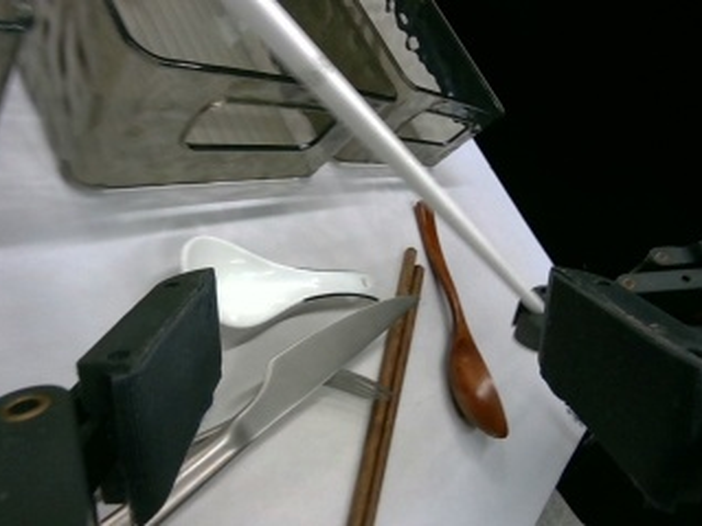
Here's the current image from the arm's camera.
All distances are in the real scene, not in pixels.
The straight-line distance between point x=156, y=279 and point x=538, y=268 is 0.40 meters.
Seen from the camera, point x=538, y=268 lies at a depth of 0.49 meters.
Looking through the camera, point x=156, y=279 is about 0.20 meters away.
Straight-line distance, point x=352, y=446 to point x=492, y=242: 0.28 meters.
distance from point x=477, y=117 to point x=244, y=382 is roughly 0.27 meters
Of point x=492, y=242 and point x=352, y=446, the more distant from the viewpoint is point x=492, y=242.
